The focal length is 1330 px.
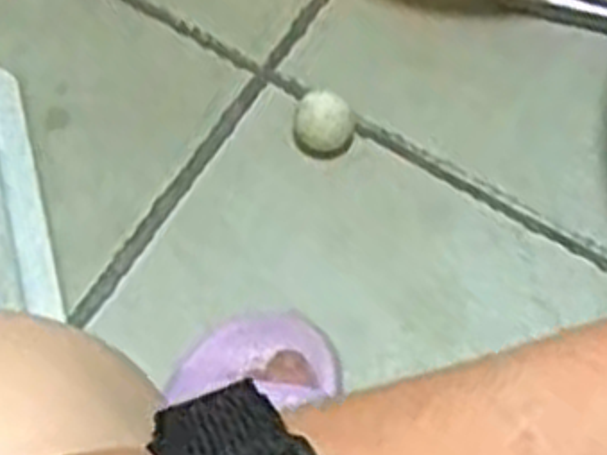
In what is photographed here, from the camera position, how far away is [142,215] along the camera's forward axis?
2.767 feet

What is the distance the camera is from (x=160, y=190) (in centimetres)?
85.3

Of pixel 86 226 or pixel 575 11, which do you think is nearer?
pixel 86 226

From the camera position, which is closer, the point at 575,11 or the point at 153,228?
the point at 153,228

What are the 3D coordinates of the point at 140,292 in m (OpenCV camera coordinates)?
(-0.101, 0.041, 0.829)

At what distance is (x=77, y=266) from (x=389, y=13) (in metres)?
0.261

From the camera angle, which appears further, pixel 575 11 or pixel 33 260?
pixel 575 11

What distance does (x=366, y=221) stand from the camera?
2.800ft

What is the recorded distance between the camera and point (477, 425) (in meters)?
0.234

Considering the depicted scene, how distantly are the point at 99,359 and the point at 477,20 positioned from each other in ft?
1.975

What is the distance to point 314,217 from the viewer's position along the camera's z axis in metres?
0.845

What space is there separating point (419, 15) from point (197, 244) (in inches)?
8.31

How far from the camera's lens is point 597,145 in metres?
0.895

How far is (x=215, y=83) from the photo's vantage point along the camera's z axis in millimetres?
886

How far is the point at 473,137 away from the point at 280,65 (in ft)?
0.455

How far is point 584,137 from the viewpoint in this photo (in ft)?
2.926

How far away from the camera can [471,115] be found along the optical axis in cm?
86.7

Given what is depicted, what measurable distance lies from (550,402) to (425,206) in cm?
62.9

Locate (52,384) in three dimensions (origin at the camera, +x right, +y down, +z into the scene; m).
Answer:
(-0.060, 0.037, 0.320)

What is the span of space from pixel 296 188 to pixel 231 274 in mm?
69

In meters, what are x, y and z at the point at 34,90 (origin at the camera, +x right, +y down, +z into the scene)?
(-0.174, -0.089, 0.877)
